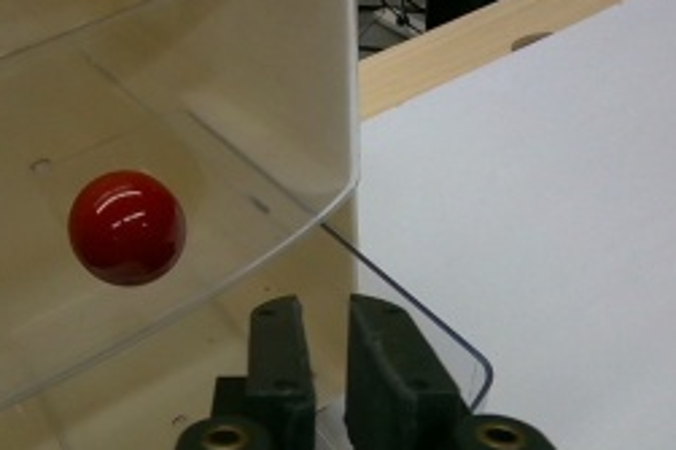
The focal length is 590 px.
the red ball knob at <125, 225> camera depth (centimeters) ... 9
